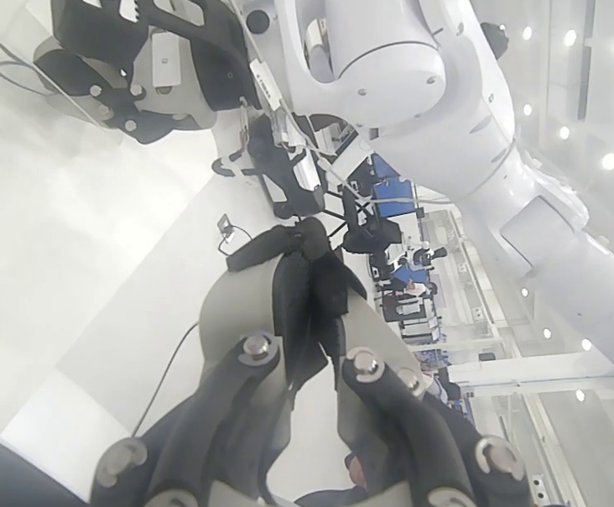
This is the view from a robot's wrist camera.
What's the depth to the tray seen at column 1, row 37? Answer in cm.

It's 27.9 centimeters away.

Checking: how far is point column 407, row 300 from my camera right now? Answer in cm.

It's roughly 535.5 centimeters from the lens.

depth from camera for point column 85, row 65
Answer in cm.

About 28.2 centimeters.

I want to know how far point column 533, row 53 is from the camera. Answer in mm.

Maybe 5571 millimeters.

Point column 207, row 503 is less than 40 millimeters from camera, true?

no

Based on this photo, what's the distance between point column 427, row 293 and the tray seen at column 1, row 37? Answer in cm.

That's roughly 546.5 centimeters.

